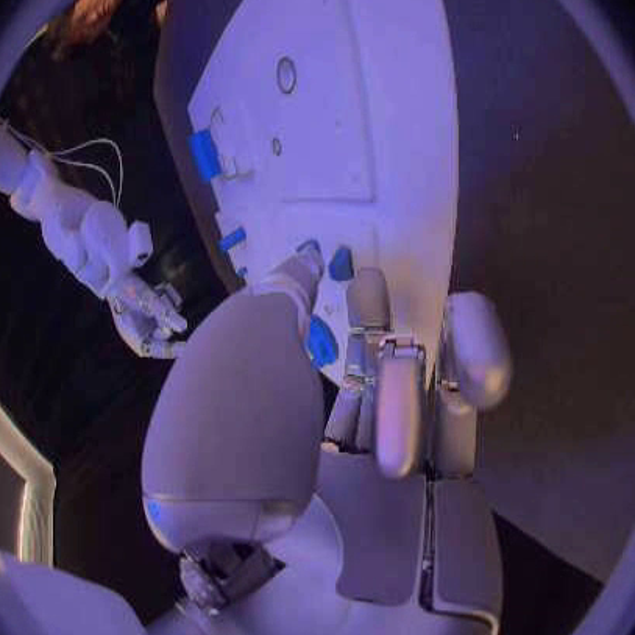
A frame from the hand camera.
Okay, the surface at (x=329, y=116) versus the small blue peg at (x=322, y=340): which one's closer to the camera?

surface at (x=329, y=116)

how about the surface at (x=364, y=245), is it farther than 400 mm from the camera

no

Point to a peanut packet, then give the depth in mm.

no peanut packet in view

